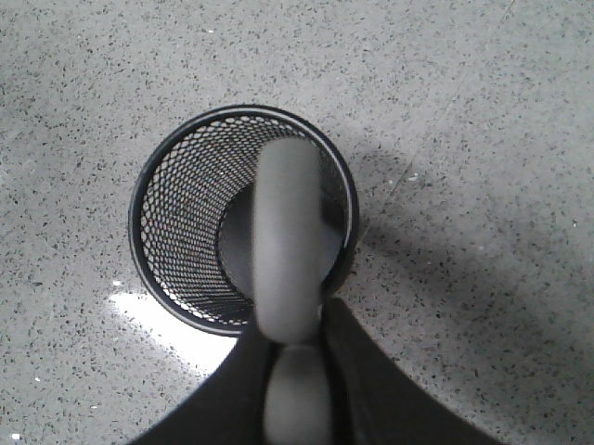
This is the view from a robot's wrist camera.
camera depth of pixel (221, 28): 29.8 centimetres
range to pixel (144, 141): 29.0 centimetres
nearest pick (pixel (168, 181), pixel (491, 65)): Pixel (168, 181)
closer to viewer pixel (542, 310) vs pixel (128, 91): Pixel (542, 310)
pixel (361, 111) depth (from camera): 27.6 centimetres
